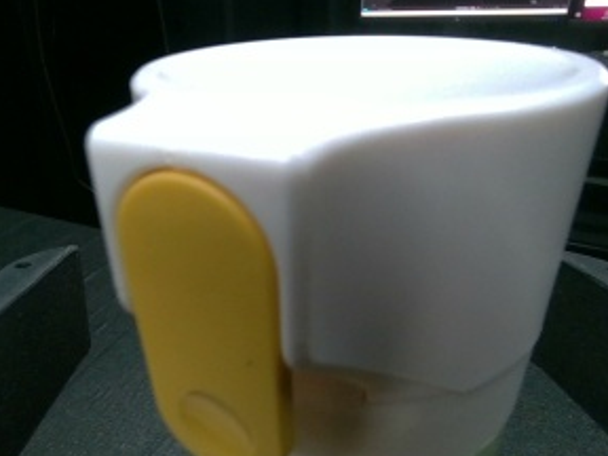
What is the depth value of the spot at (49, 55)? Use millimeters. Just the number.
1112

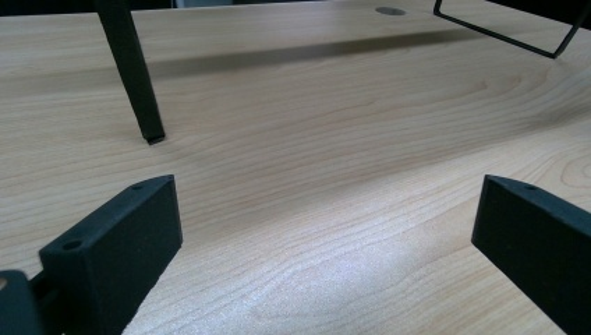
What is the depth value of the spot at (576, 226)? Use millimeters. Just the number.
65

